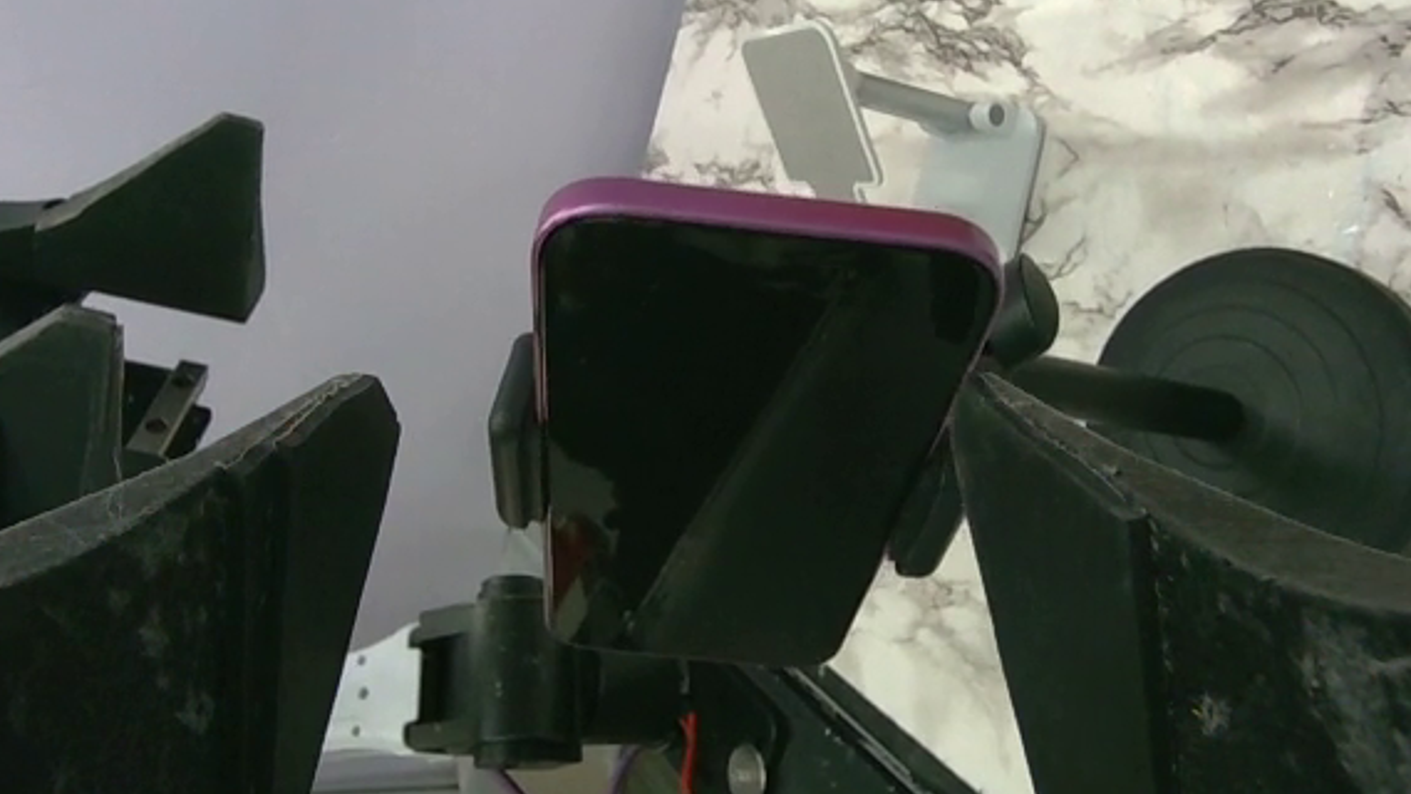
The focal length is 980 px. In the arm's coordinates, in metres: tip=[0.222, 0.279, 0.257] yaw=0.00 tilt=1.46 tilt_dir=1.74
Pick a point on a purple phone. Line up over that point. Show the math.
Purple phone: pixel (755, 356)
Where the gripper would land: (878, 448)
Offset right in the picture ≈ 0.003 m
Offset up in the picture ≈ 0.010 m
Picture right, in the arm's axes = (cos(yaw), sin(yaw)) = (cos(0.00), sin(0.00)) = (1.000, 0.000)
Picture up, in the arm's axes = (-sin(yaw), cos(yaw)) = (0.000, 1.000)
Move = offset right * picture right + offset up * picture up = 0.003 * (1.000, 0.000) + 0.010 * (0.000, 1.000) = (0.003, 0.010) m
Target = tip + move = (0.222, 0.279) + (0.003, 0.010) = (0.225, 0.289) m
Distance to move = sqrt(0.003^2 + 0.010^2) = 0.010 m
Already lined up (within 0.02 m)? 0.010 < 0.02, so yes
